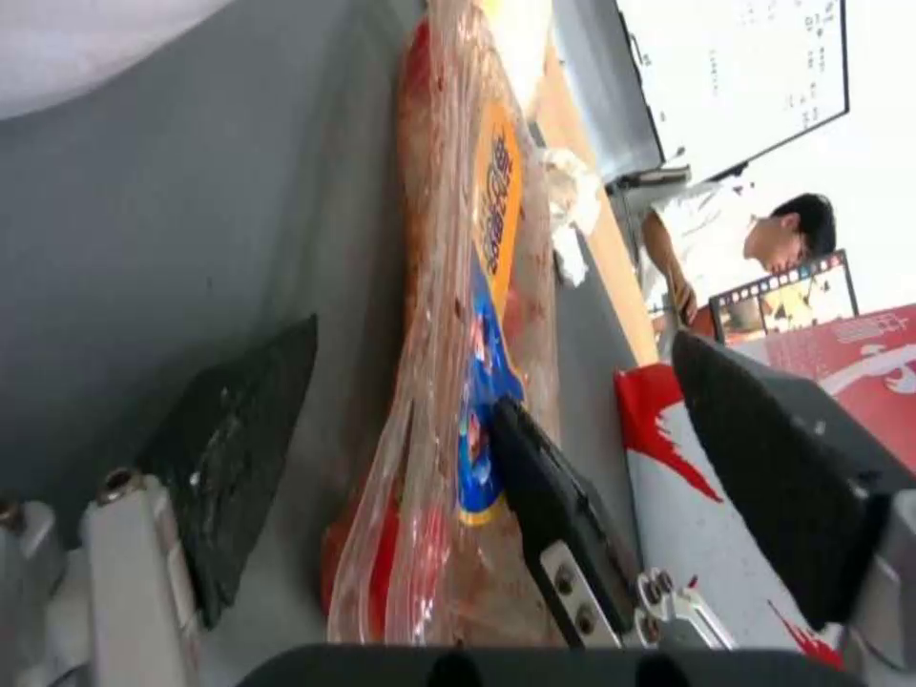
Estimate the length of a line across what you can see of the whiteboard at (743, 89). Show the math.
True size ≈ 110.7 cm
Opposite edges: (643, 89), (847, 89)
Size in pixels = 847 - 643 = 204 px
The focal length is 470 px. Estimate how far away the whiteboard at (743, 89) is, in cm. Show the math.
Depth = focal length × true size / size in pixels = 470 × 110.7 / 204 = 255.0 cm
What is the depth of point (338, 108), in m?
0.159
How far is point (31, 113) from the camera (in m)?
0.081
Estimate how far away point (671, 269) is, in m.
1.855
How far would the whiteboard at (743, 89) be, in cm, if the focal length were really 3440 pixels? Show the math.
Depth = focal length × true size / size in pixels = 3440 × 110.7 / 204 = 1866.7 cm
